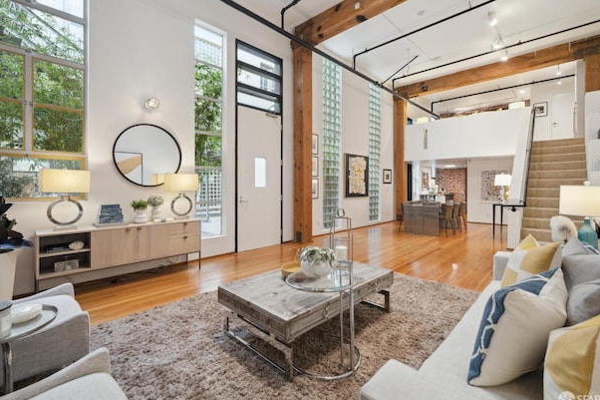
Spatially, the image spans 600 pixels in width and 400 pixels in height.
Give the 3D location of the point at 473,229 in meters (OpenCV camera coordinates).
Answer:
(4.92, 0.84, 8.02)

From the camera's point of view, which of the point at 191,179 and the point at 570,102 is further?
the point at 570,102

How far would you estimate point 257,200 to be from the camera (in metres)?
5.74

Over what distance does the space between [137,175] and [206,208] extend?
126 centimetres

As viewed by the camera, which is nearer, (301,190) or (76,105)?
(76,105)

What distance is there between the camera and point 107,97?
3907mm

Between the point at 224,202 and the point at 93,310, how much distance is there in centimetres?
262

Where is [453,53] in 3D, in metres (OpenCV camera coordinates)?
(4.08, -3.88, 7.46)

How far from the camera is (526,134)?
6043 millimetres

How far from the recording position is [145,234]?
12.8ft

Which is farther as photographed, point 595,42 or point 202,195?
point 595,42

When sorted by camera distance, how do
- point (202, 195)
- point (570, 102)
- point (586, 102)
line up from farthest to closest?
point (570, 102)
point (586, 102)
point (202, 195)

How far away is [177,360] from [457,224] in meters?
8.12

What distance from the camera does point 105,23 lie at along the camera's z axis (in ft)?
12.6

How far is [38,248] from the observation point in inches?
125

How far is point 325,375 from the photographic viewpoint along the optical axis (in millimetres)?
1917

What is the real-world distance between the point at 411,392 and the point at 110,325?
2.65m

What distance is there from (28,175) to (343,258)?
12.3 ft

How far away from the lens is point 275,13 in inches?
225

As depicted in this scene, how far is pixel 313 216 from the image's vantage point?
7109 millimetres

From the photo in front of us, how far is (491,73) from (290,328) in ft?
31.5

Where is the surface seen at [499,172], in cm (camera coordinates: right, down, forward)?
(673, -95, 950)

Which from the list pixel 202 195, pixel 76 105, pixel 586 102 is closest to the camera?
pixel 76 105
